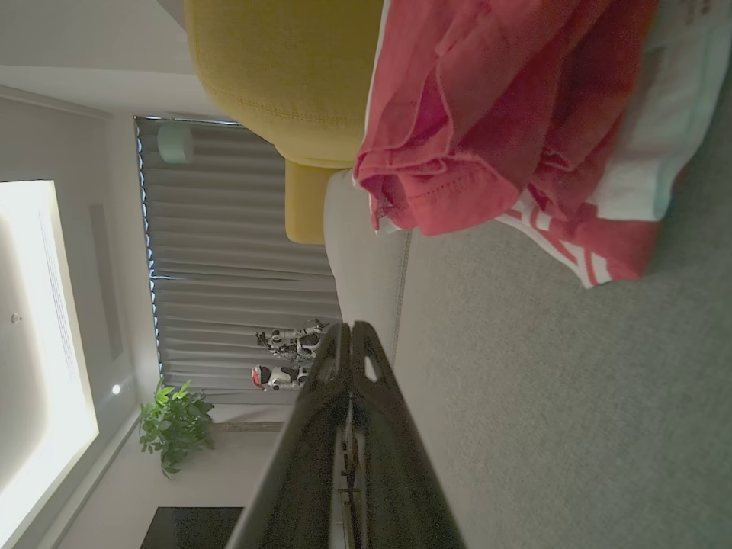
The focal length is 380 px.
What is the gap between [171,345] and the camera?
3.871m

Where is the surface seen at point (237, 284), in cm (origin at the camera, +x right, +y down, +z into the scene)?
(-132.9, 10.0, 383.7)

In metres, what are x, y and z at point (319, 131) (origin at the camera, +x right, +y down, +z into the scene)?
(-0.066, -0.203, 0.550)

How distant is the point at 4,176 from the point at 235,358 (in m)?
2.495

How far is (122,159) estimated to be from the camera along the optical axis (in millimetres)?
3331

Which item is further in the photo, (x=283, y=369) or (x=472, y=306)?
(x=283, y=369)

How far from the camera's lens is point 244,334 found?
3.957m

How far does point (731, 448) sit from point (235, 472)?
11.954ft

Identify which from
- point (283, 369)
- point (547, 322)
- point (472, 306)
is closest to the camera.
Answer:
point (547, 322)

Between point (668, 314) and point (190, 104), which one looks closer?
point (668, 314)

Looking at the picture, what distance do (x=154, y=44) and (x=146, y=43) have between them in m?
0.032

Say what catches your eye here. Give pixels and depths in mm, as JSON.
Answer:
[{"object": "garment", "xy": [507, 114], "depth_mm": 114}]

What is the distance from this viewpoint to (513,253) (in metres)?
0.210

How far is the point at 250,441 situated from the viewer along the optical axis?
135.68 inches

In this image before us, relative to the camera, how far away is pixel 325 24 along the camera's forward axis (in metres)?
0.475

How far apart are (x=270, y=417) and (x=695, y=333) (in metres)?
4.130

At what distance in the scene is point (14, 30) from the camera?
149.4 centimetres

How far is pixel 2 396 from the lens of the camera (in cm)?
213.8
